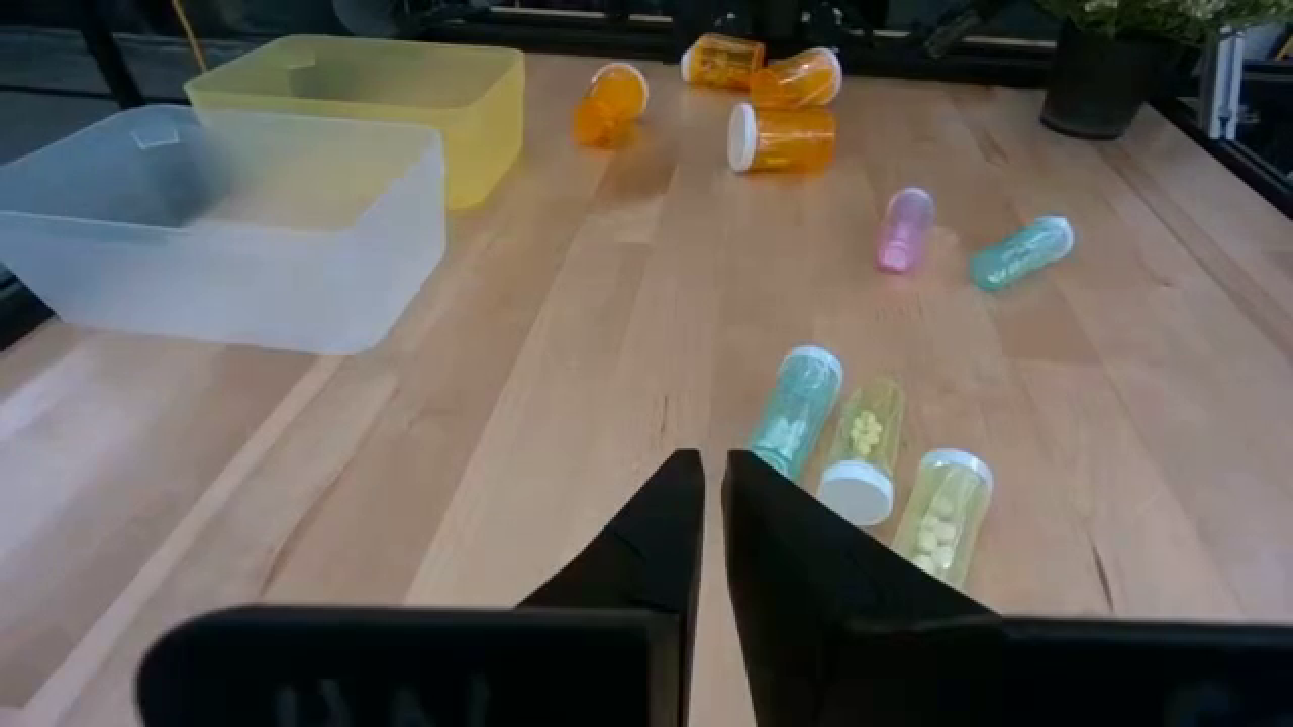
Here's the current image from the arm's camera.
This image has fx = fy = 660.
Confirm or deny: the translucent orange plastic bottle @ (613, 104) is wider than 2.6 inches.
No.
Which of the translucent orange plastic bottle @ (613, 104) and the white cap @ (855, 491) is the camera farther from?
The translucent orange plastic bottle.
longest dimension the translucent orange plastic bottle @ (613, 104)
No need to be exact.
3 inches.
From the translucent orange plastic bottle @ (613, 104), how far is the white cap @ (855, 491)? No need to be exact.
15 inches.
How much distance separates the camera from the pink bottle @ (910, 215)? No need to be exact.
15 inches.
